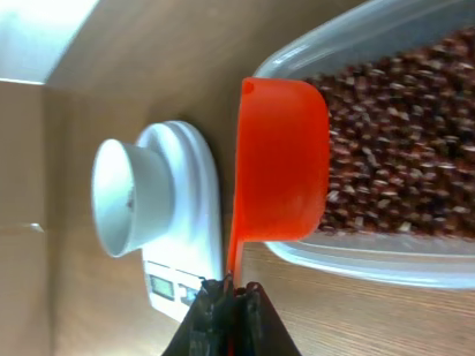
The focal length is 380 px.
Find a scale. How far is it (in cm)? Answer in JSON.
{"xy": [181, 249], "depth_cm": 38.8}
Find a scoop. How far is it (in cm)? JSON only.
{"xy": [281, 175], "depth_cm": 10.0}
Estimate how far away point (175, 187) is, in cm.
37.2
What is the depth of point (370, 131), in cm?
19.8
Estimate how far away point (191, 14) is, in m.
0.43
